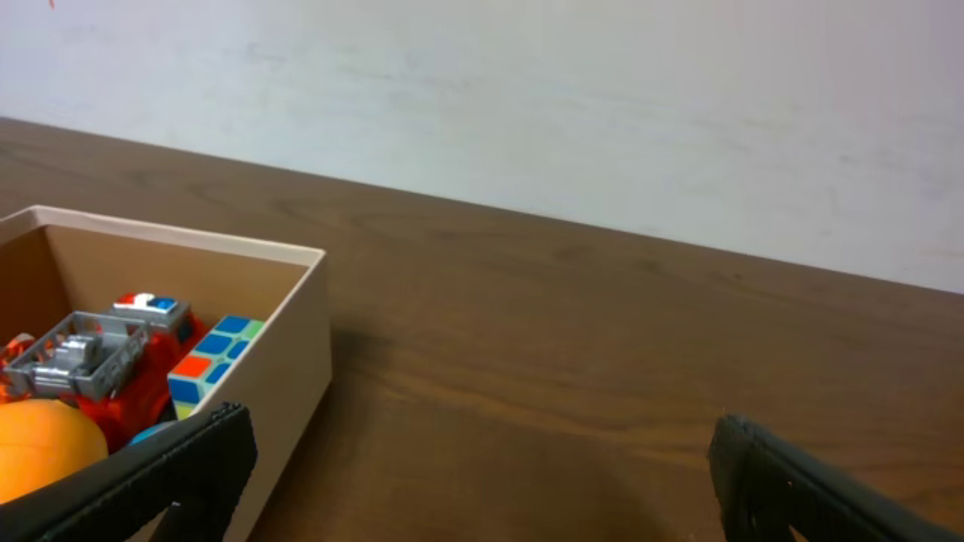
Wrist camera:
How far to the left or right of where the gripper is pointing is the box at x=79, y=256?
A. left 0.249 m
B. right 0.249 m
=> A.
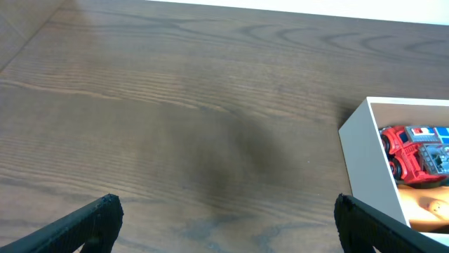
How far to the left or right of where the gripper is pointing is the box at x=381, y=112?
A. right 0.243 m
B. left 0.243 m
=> A.
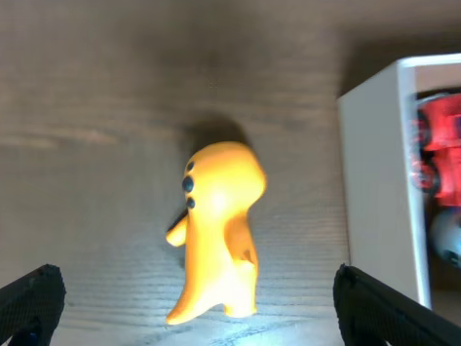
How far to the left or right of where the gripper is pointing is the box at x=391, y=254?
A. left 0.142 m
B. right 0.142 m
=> B.
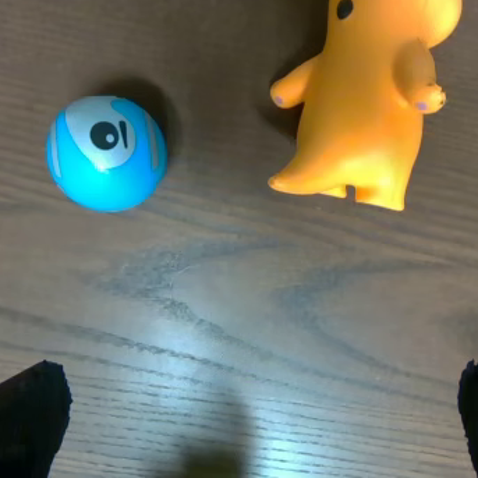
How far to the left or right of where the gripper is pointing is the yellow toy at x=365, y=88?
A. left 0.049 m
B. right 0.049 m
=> B.
